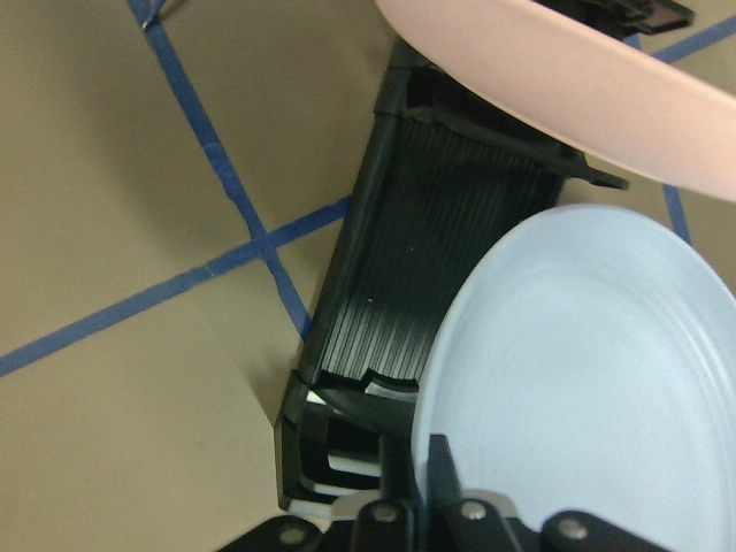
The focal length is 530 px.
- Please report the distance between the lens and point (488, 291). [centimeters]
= 16.5
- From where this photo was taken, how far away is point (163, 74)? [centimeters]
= 26.2
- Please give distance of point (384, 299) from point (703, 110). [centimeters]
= 18.9
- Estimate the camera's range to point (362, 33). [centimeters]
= 27.7
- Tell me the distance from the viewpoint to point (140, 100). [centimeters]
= 26.2
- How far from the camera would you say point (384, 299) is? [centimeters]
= 29.1
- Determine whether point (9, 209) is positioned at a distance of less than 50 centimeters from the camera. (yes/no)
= yes
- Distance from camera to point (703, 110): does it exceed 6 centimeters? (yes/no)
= yes
